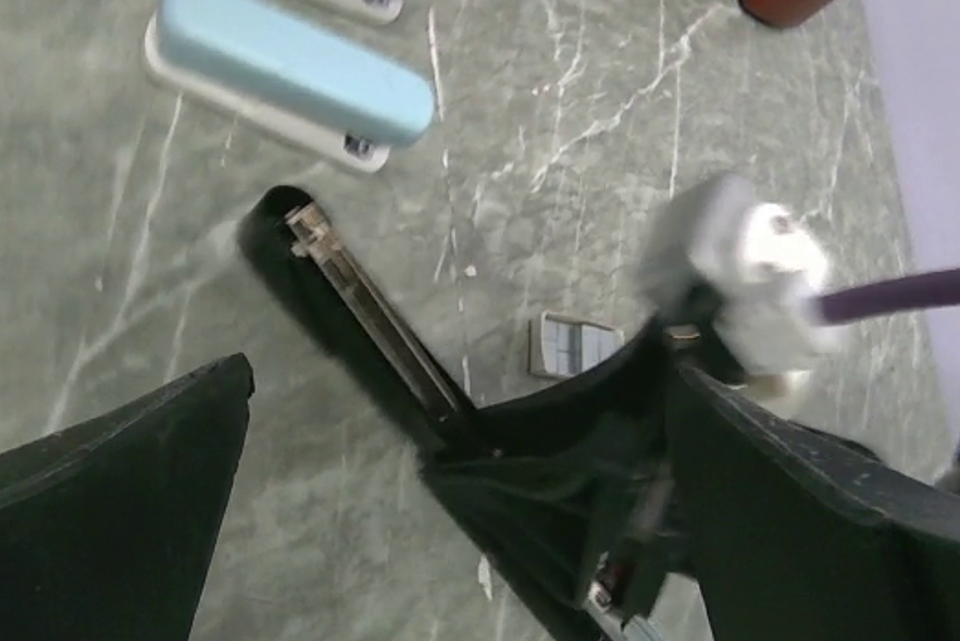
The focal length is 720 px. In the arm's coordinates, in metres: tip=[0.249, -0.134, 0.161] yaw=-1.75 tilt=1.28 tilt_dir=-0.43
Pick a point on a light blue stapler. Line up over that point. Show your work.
Light blue stapler: at (333, 98)
Where the gripper would land: (207, 433)
Offset right in the picture ≈ 0.014 m
Offset up in the picture ≈ 0.120 m
Picture right, in the arm's axes = (cos(yaw), sin(yaw)) = (cos(-1.75), sin(-1.75)) = (-0.178, -0.984)
Picture up, in the arm's axes = (-sin(yaw), cos(yaw)) = (0.984, -0.178)
Move = offset right · picture right + offset up · picture up = 0.014 · (-0.178, -0.984) + 0.120 · (0.984, -0.178) = (0.116, -0.035) m
New position = tip + move = (0.249, -0.134) + (0.116, -0.035) = (0.365, -0.169) m
Distance to move = √(0.116² + (-0.035)²) = 0.121 m
Already lined up (within 0.02 m)? 0.121 ≥ 0.02, so no
